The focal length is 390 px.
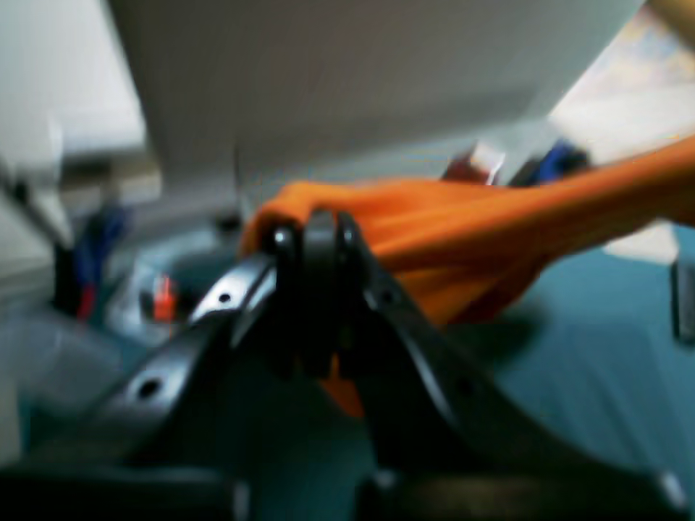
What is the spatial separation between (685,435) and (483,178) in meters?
0.425

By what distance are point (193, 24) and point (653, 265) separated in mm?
717

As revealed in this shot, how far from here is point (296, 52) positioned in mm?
416

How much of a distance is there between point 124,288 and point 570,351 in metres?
0.590

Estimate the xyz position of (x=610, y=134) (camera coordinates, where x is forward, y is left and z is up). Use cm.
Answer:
(77.6, -49.0, 23.5)

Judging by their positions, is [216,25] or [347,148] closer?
[216,25]

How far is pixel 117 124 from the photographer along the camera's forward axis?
58.7 centimetres

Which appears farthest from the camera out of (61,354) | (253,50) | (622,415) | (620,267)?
(620,267)

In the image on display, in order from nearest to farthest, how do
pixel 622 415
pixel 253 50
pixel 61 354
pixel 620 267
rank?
pixel 61 354 < pixel 253 50 < pixel 622 415 < pixel 620 267

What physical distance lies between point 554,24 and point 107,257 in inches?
26.23

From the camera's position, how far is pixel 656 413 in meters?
0.534

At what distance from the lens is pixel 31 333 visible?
0.311m

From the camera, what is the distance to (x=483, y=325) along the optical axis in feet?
1.785

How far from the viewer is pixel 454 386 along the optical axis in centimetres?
6.4

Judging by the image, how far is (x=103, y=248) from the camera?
44.2cm

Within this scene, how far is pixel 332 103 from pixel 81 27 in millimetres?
536

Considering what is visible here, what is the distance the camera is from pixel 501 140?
71.6 cm

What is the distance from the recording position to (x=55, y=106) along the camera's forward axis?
583 mm

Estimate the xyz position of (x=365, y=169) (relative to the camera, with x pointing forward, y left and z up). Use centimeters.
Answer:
(62.8, -2.7, 14.3)

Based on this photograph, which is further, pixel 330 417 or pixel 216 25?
pixel 330 417

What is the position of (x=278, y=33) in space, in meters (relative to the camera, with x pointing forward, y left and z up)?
(0.389, 0.070, 0.226)

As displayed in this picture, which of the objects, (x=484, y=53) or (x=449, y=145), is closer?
(x=484, y=53)

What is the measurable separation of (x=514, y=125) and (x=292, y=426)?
639mm
